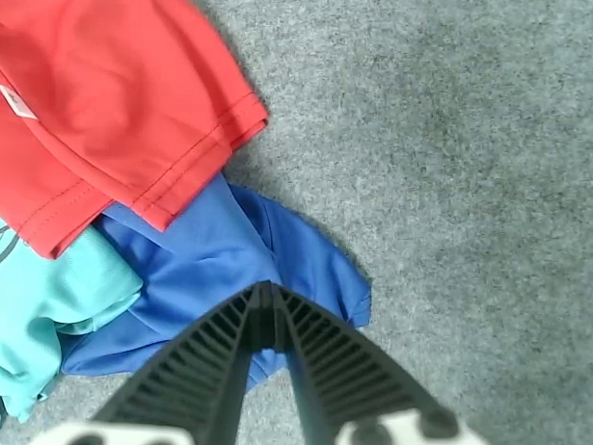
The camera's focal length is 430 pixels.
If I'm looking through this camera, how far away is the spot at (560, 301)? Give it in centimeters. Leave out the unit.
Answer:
25.6
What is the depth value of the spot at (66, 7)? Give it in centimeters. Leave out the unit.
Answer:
22.0
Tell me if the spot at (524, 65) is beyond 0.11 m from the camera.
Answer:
Yes
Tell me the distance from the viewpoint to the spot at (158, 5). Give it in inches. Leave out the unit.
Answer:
9.4
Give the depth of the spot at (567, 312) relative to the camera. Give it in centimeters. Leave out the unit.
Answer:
25.6
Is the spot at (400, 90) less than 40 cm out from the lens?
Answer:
Yes
